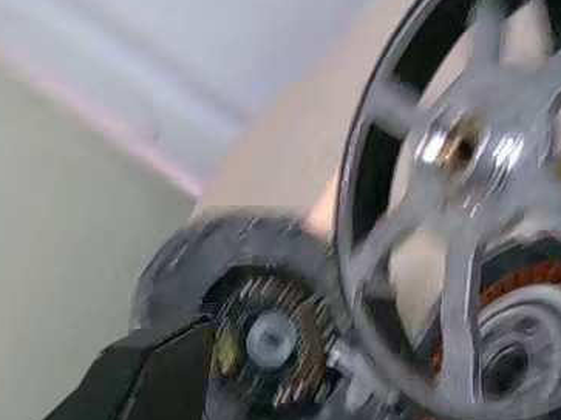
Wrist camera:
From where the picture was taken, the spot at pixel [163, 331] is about 9.0 cm away.
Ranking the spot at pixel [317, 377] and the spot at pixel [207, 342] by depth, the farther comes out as the spot at pixel [317, 377].
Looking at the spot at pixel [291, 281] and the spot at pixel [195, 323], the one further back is the spot at pixel [291, 281].
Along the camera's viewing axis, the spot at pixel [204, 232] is 18.8 cm out.
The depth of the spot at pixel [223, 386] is 17.3 cm.
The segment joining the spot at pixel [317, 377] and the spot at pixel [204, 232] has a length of 5.6 cm.
